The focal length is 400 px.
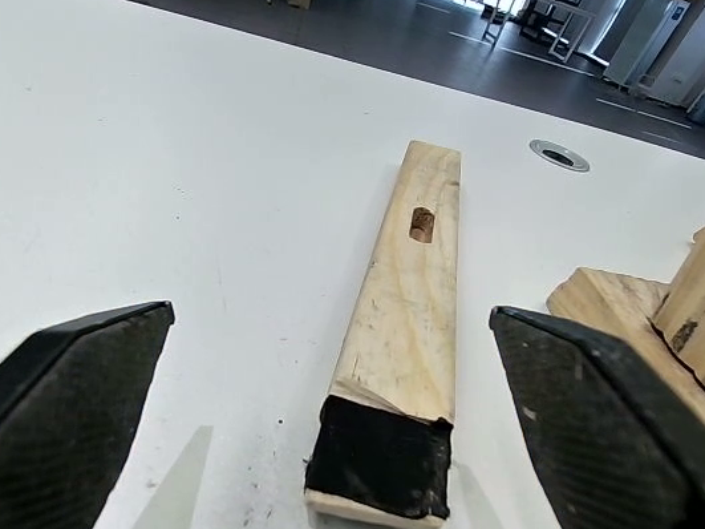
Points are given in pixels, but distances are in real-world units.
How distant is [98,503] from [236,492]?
4.6 cm

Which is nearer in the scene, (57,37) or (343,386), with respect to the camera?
(343,386)

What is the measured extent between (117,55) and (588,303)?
1.140 feet

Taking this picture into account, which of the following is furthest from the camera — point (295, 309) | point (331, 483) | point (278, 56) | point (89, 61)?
point (278, 56)

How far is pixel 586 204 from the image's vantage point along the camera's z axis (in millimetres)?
320

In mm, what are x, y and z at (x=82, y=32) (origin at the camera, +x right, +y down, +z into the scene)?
(-207, -177, 318)

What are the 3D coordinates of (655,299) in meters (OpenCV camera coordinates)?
(0.137, 0.016, 0.186)

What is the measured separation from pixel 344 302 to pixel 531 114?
40.9 cm

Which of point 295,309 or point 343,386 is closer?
point 343,386

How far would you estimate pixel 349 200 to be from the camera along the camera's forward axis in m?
0.237

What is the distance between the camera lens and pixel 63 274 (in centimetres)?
14.7

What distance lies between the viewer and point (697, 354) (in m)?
0.152

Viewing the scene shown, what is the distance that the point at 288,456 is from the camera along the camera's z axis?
0.116 meters

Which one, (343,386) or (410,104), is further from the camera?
(410,104)

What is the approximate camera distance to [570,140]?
44.3 centimetres

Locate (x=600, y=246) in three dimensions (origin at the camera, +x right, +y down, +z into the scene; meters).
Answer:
(0.161, -0.011, 0.267)

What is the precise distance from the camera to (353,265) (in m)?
0.193

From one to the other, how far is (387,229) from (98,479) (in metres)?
0.141

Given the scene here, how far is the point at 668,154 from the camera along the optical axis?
1.654 feet

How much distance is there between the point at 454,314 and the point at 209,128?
19.8 centimetres

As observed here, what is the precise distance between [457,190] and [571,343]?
0.166 m

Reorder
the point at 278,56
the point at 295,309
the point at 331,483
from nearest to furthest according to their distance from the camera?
the point at 331,483, the point at 295,309, the point at 278,56

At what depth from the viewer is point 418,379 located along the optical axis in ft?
0.394
